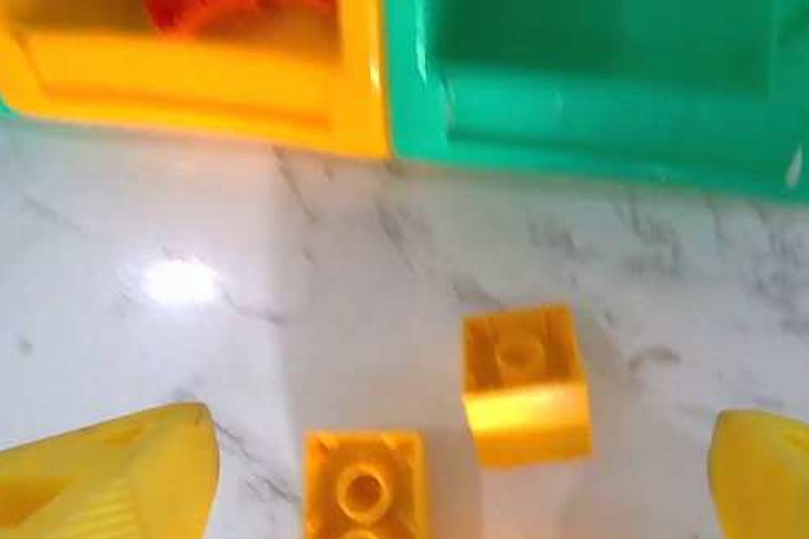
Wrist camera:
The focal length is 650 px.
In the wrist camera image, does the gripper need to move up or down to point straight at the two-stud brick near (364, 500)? down
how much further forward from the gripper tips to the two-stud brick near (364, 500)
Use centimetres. 5.3 cm
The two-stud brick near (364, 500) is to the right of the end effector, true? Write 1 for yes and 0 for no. 0
